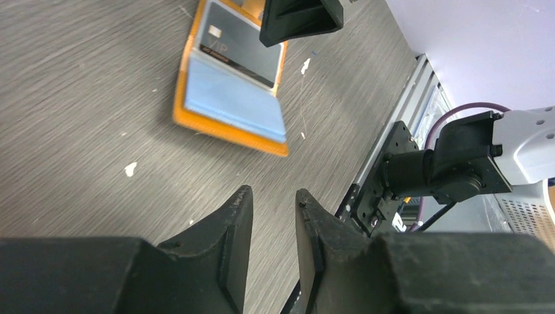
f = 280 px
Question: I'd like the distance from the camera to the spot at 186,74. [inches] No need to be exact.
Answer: It's 9in away.

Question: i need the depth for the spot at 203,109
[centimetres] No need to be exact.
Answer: The depth is 22cm.

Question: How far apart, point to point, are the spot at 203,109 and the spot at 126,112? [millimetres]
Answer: Best guess: 59mm.

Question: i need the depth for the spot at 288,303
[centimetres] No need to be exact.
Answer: Looks like 28cm.

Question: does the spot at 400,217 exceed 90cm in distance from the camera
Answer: no

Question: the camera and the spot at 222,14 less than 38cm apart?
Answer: yes

